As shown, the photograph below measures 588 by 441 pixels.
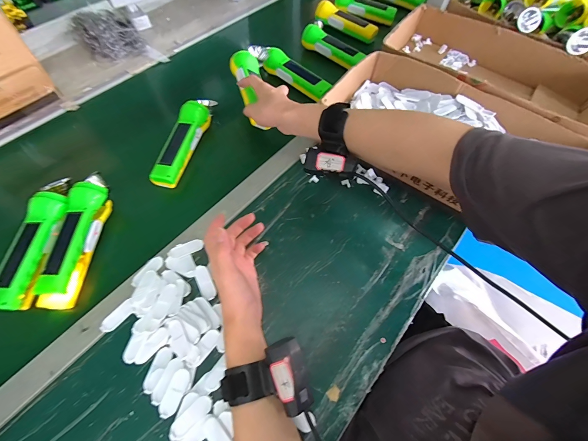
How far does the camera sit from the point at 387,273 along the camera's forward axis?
0.42 meters

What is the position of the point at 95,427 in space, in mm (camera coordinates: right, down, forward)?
(-226, 235, 318)

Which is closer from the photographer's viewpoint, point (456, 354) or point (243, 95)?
point (456, 354)

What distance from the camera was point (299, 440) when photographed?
294mm

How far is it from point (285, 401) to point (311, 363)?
80 millimetres

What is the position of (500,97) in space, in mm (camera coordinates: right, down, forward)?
(371, -221, 503)

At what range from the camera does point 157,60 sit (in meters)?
0.67

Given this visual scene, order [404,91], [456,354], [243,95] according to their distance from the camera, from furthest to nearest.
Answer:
1. [404,91]
2. [243,95]
3. [456,354]

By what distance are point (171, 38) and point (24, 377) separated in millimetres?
764

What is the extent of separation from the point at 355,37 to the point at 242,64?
380mm

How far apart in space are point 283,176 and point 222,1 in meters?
0.66

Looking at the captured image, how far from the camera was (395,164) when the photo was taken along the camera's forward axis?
34.4cm

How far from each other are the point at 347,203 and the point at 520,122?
36.0 centimetres

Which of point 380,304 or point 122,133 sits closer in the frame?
point 380,304

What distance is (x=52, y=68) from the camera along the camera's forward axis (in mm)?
625

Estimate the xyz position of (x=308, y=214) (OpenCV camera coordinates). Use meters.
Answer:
(0.024, -0.011, 0.466)

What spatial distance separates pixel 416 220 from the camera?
1.535 ft

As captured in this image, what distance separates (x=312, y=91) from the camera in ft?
1.93

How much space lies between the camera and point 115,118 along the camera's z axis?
744 mm

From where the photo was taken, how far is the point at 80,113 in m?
0.64

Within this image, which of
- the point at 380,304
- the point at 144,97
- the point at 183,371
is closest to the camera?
the point at 183,371

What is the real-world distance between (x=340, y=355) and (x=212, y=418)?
0.17 metres

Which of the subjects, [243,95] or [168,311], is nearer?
[168,311]
